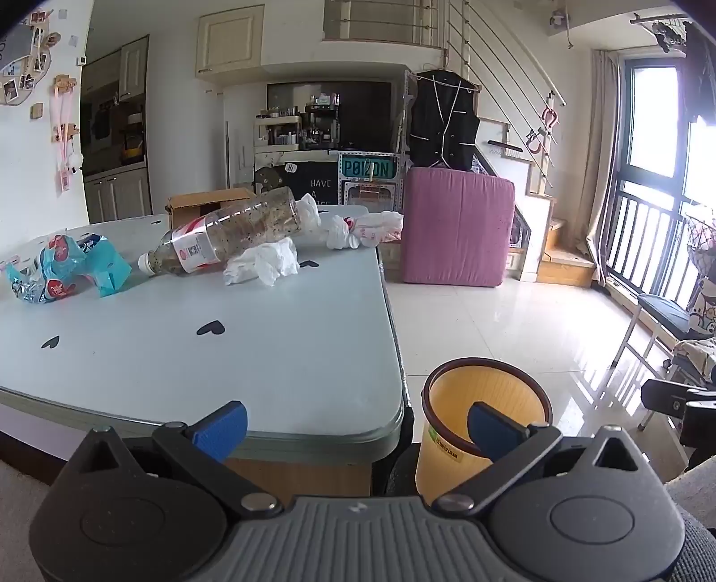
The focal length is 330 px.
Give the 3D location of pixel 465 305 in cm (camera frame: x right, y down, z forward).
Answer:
(66.3, -13.5, 196.3)

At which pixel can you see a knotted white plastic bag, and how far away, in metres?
(358,228), 0.402 metres

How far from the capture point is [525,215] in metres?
2.097

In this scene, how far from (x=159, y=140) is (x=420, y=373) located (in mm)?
2352

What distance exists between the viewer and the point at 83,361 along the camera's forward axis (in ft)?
0.644

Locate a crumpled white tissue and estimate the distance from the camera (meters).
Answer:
(264, 266), 0.308 meters

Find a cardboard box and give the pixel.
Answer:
[206,204]

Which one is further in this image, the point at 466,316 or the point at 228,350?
the point at 466,316

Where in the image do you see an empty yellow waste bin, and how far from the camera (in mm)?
(455, 394), 651 mm

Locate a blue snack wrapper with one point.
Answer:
(66, 269)

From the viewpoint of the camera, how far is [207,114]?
1.943 metres

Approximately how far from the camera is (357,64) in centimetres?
166.8

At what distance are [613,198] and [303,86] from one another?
2683mm

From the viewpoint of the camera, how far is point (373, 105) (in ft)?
7.036

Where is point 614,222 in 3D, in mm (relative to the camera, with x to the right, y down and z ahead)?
(2231, -904, 2152)

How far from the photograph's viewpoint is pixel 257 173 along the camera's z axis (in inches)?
82.99

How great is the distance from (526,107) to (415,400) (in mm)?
2070

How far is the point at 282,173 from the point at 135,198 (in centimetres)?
122.3

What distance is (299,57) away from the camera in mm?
1581

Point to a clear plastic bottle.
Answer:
[228, 234]

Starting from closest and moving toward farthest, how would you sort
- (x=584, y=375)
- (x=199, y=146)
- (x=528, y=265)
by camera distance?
1. (x=584, y=375)
2. (x=199, y=146)
3. (x=528, y=265)

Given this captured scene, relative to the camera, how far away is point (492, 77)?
1.621m

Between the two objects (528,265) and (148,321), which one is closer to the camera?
(148,321)
